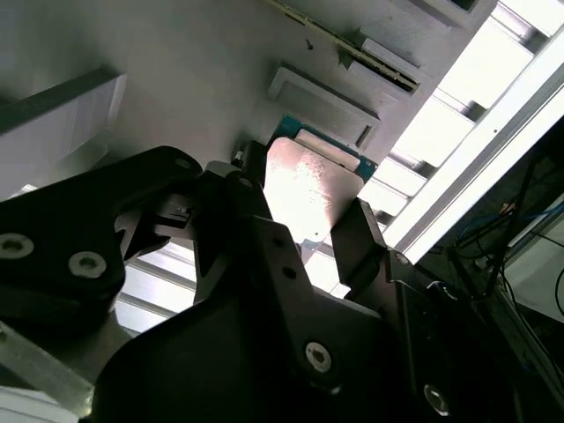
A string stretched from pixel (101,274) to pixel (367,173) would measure 0.11 m.
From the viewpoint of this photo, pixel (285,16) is 0.16 m away.
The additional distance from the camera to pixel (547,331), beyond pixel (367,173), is 1.30 m.
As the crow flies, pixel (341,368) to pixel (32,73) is 0.21 m.
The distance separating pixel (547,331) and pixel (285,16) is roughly 1.81 m.
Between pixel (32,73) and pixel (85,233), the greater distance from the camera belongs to pixel (32,73).
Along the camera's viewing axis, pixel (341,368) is 0.06 m out.
